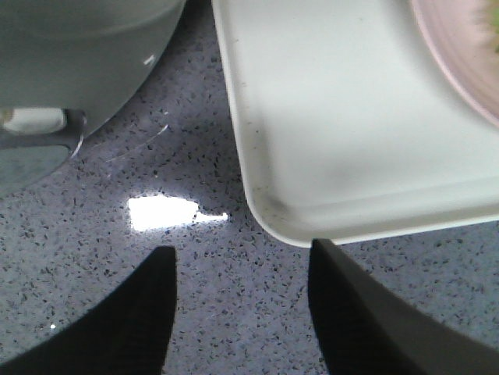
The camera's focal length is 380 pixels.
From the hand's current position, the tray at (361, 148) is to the right.
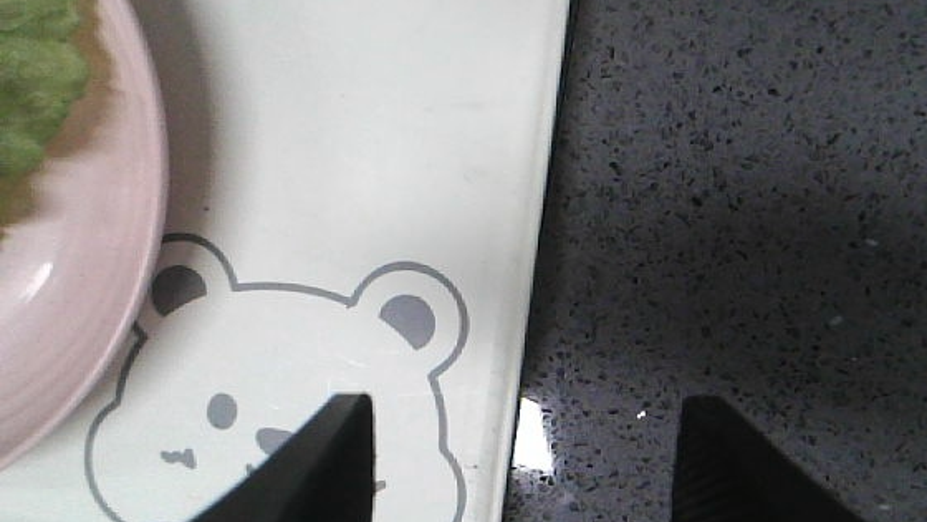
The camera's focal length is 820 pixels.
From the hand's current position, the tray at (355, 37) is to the left.
